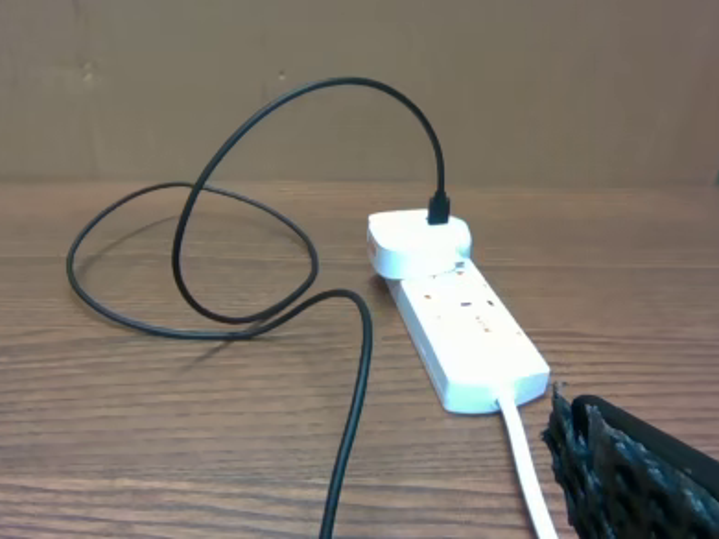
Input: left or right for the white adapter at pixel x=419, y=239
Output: right
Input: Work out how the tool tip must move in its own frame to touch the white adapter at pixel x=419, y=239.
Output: right 99 mm, down 123 mm, forward 296 mm
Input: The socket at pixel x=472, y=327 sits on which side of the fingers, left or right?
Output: right
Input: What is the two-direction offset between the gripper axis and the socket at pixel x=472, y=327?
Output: right 123 mm, down 153 mm
